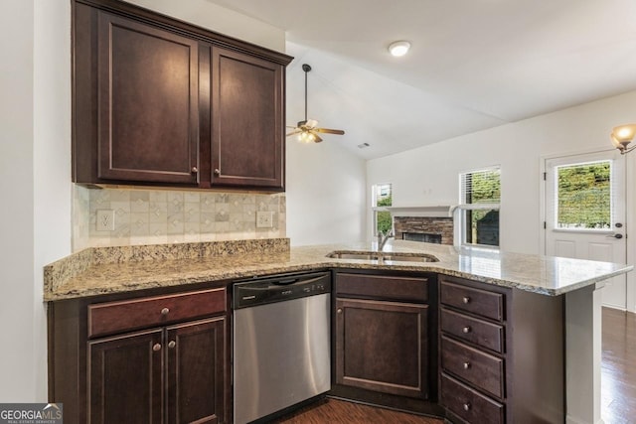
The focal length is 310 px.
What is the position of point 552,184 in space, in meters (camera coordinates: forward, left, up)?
(4.27, -3.27, 0.39)

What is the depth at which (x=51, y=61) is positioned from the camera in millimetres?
1296

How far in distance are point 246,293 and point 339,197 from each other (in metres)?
6.06

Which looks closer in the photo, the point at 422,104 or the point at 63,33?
the point at 63,33

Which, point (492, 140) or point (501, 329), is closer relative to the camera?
point (501, 329)

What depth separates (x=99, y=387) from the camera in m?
1.28

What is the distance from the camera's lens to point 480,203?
5254 mm

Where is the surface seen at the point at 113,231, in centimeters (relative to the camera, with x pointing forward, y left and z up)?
(184, 123, -12)

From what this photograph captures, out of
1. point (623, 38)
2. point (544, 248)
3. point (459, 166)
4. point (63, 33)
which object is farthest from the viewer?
point (459, 166)

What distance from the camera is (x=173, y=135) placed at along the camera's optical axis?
1.77m

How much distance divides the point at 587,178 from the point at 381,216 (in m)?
4.17

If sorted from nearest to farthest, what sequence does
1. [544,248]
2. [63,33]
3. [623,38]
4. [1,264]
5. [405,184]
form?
[1,264]
[63,33]
[623,38]
[544,248]
[405,184]

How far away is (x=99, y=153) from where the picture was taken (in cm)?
157

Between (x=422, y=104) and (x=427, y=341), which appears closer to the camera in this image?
(x=427, y=341)

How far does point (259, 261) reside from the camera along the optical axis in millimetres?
1884

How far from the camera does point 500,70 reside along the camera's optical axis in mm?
3090

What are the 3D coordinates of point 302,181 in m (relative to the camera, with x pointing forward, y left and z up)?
(7.05, 0.36, 0.71)

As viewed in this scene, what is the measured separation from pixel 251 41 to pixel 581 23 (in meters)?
2.49

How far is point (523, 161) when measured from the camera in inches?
179

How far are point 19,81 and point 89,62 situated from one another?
1.71 feet

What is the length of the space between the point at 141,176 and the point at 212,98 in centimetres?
63

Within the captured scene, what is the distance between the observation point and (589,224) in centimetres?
393

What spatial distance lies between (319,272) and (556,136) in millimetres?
4228
